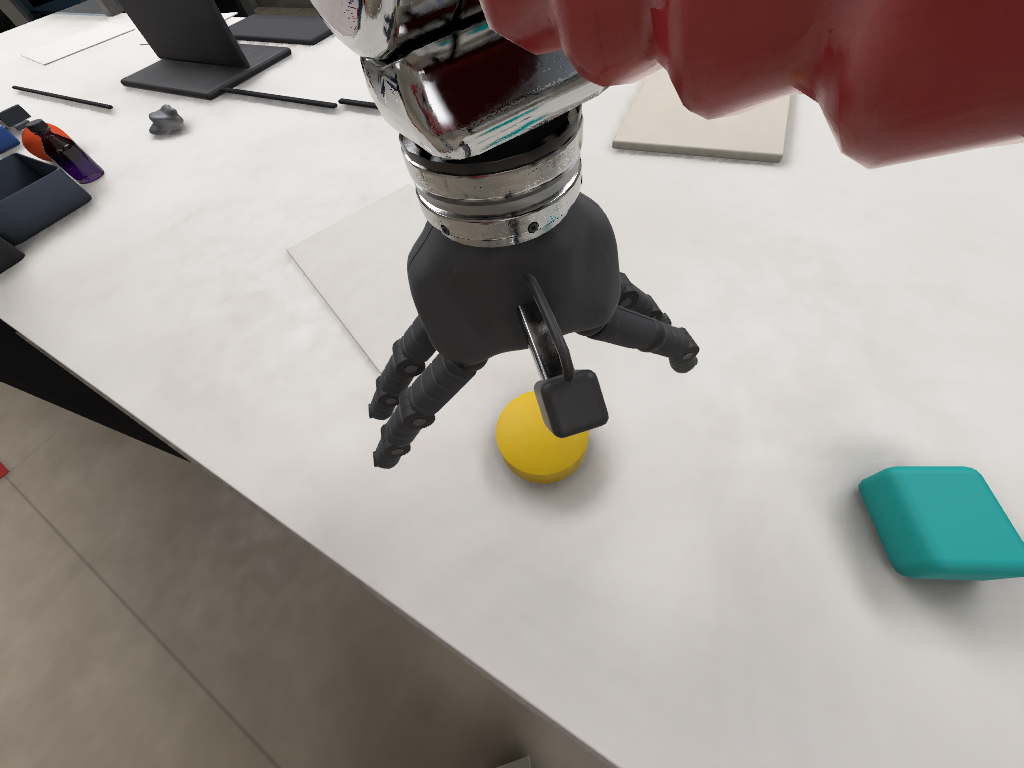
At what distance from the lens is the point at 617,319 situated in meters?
0.185

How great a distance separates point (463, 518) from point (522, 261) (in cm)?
23.0

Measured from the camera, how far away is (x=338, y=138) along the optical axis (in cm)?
68.4

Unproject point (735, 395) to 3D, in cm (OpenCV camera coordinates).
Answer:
(19.4, 1.0, 33.1)

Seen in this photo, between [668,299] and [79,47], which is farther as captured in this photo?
[79,47]

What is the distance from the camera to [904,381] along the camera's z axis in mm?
320

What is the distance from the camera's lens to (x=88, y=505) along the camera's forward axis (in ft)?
4.066

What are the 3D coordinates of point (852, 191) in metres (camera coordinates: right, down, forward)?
(0.402, -0.227, 0.450)

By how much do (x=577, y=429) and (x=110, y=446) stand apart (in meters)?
1.916

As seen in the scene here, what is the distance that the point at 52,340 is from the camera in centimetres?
48.1

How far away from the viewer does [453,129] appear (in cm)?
9.2

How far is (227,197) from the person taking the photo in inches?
24.41

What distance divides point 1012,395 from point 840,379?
0.119 m

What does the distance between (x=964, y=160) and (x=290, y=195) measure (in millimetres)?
901

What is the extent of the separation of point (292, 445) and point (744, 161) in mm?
641

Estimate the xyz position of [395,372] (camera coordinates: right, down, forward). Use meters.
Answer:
(-0.069, -0.007, 0.227)

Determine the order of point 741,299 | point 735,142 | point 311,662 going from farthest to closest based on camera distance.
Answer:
point 311,662 > point 735,142 > point 741,299

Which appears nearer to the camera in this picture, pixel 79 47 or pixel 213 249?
pixel 213 249

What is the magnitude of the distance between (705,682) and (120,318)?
72.1 cm

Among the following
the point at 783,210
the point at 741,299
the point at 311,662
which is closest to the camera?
the point at 741,299

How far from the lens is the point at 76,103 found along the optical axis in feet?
3.161

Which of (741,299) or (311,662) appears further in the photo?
(311,662)

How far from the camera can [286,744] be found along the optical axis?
33.74 inches
